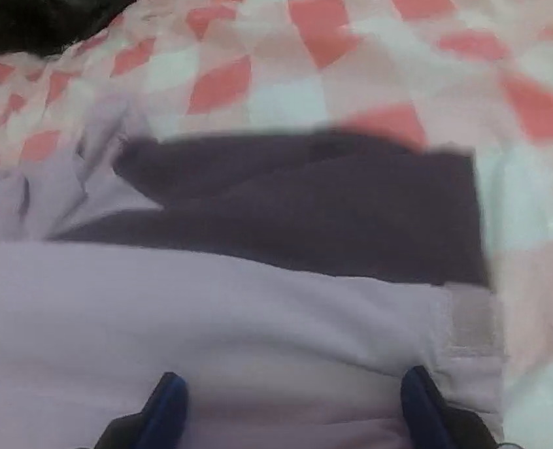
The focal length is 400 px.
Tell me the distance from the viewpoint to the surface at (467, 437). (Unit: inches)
It's roughly 2.9 in from the lens.
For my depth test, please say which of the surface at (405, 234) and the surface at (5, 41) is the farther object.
The surface at (5, 41) is the farther one.
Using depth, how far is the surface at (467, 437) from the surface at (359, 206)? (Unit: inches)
About 3.7 in.
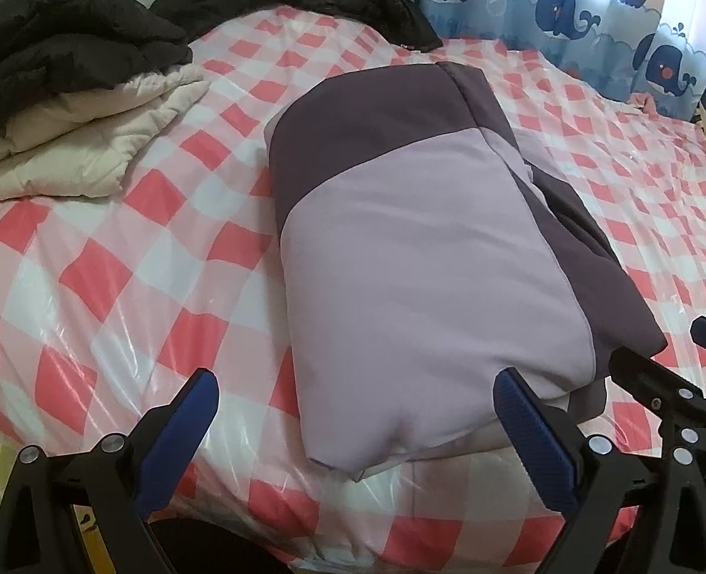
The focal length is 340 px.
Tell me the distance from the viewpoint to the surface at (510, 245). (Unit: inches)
It's roughly 7.8 in from the lens.
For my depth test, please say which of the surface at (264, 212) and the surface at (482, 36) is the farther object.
The surface at (482, 36) is the farther one.
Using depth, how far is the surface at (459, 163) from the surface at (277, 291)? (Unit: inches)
About 7.6 in.
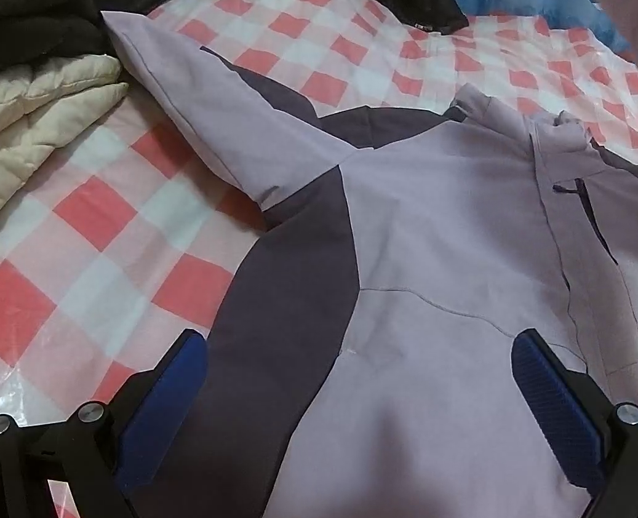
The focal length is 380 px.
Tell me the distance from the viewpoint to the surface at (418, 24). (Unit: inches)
It's roughly 27.8 in from the lens.
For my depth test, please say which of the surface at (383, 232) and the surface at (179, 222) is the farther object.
The surface at (179, 222) is the farther one.
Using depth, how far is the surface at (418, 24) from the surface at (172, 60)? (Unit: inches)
About 25.0 in.
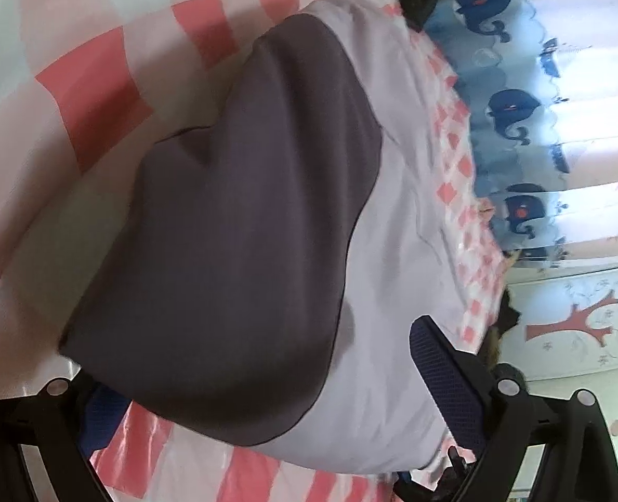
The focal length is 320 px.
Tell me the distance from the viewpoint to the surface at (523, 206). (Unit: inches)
It's roughly 50.2 in from the lens.
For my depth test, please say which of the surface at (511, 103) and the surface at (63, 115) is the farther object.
The surface at (511, 103) is the farther one.
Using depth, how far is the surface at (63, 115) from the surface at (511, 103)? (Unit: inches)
About 49.2 in.
